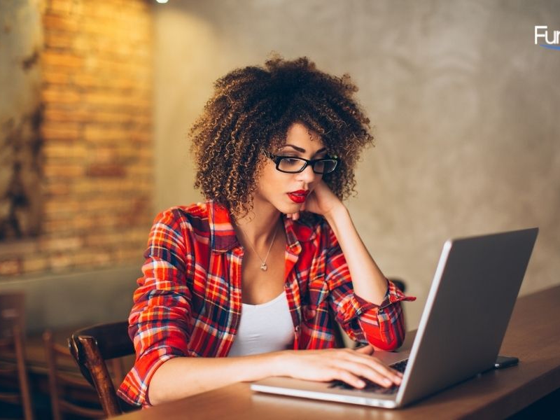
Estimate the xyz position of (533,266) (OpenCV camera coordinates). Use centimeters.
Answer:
(142, 31, 402)

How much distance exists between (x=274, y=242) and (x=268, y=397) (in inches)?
33.5

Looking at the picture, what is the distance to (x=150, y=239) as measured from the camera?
1685 mm

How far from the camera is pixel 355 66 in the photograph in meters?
4.56

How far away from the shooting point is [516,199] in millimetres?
4078

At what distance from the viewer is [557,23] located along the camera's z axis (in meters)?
3.89

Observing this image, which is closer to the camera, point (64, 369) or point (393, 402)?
point (393, 402)

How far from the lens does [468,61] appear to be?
164 inches

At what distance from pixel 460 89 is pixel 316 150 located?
262 centimetres

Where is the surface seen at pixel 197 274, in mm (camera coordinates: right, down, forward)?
(-196, 154, 1744)

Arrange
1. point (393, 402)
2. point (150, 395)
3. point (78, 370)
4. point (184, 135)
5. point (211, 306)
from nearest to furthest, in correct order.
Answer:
point (393, 402) < point (150, 395) < point (211, 306) < point (78, 370) < point (184, 135)

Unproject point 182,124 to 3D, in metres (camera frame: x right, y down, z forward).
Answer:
(-0.69, -0.61, 5.21)

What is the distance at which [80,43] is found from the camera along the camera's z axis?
465 centimetres

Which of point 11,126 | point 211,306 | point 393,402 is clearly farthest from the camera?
point 11,126

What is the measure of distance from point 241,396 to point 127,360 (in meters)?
1.91

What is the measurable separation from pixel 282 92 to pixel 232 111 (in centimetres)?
14

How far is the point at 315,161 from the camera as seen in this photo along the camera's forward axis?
1.83 meters

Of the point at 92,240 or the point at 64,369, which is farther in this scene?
the point at 92,240

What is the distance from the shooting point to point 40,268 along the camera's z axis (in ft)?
14.7

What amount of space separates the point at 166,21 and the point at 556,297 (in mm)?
3811

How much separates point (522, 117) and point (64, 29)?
2806 millimetres

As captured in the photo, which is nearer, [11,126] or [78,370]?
[78,370]

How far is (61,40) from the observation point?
4.54 metres
